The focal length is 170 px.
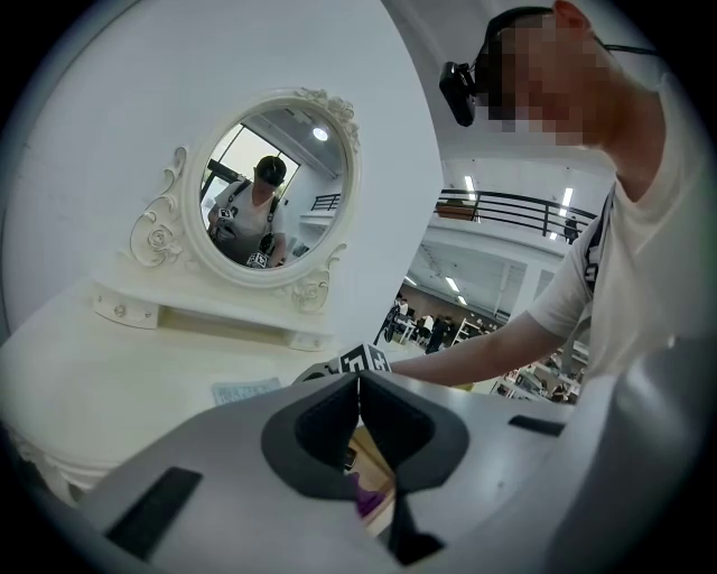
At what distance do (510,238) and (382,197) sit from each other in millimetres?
2460

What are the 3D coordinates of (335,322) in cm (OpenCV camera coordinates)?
(-10.7, 16.1, 78.7)

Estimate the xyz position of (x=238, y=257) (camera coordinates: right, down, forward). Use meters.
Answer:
(-0.366, -0.095, 0.450)

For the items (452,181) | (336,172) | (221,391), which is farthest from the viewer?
(452,181)

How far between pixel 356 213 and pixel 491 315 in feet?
16.933

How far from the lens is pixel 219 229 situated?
387 millimetres

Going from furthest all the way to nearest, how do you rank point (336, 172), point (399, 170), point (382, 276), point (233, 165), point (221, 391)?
point (382, 276) → point (399, 170) → point (336, 172) → point (233, 165) → point (221, 391)

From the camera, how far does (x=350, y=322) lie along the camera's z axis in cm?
86.7

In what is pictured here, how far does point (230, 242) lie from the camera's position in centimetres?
42.3

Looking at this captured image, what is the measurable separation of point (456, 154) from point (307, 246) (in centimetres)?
418.3

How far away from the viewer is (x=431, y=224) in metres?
2.807

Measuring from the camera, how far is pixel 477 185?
316.6 cm

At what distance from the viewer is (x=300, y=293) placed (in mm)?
606

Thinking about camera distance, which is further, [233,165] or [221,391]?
[233,165]

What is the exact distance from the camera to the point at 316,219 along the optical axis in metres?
0.591

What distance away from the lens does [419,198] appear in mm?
932

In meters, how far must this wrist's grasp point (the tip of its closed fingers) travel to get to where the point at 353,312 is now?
0.753

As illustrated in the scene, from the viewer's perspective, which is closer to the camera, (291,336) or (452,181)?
(291,336)

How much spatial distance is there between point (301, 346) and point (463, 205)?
3.392m

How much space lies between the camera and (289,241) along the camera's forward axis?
0.554 metres

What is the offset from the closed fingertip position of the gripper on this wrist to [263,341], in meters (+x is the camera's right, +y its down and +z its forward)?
(-0.309, 0.116, 0.379)

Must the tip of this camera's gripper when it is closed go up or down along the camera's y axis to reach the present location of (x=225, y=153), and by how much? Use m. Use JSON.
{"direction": "up", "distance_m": 0.426}

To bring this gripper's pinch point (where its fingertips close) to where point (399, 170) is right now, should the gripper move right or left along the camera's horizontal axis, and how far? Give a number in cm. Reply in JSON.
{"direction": "right", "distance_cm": 19.4}

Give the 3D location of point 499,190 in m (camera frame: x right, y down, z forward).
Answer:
(3.205, -2.244, 2.877)

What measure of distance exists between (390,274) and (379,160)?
1.952 ft

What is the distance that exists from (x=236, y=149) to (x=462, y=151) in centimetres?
422.3
